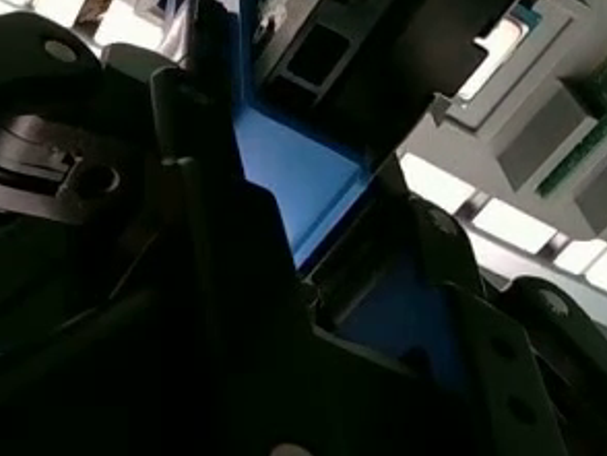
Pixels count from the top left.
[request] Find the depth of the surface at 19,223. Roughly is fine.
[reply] 10 centimetres
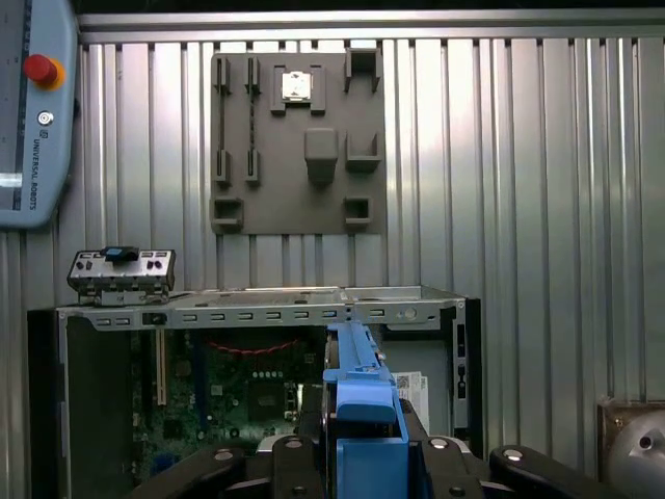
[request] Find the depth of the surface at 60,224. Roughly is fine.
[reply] 49 centimetres
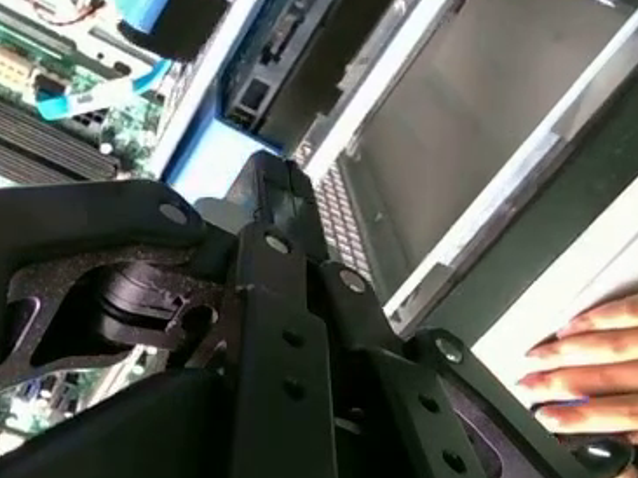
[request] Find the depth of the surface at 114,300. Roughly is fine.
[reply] 11 centimetres
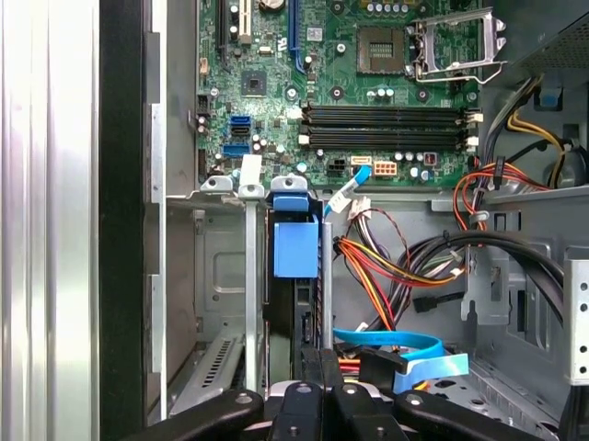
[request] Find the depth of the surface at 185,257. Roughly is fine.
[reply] 30 centimetres
